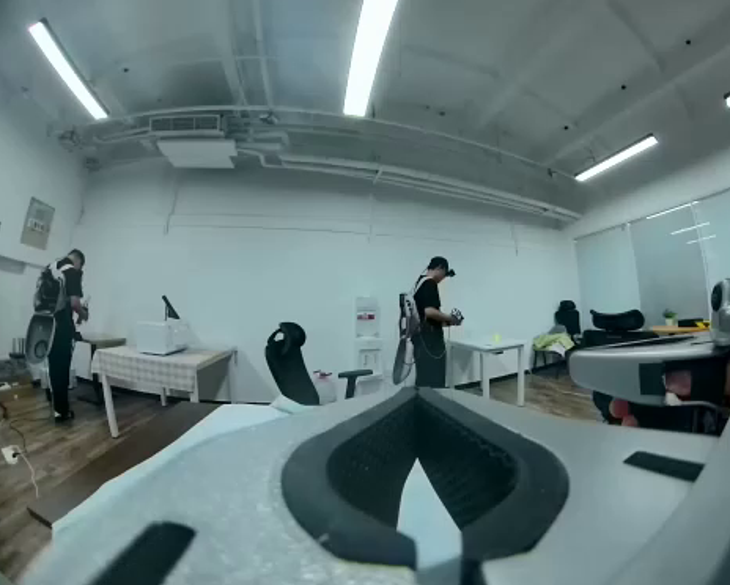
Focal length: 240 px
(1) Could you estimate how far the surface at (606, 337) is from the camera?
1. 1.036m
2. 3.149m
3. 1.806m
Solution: 1. 1.036m
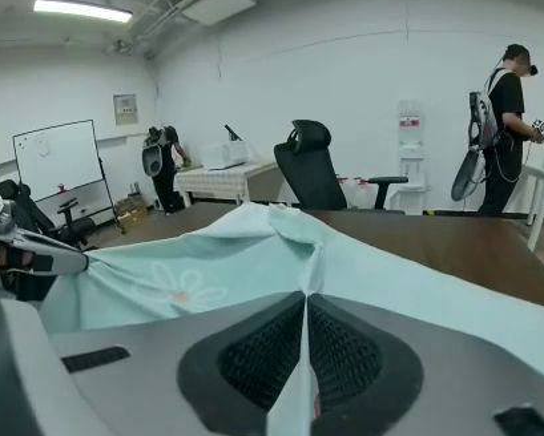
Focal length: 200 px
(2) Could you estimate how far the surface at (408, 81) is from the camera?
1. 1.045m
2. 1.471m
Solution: 2. 1.471m
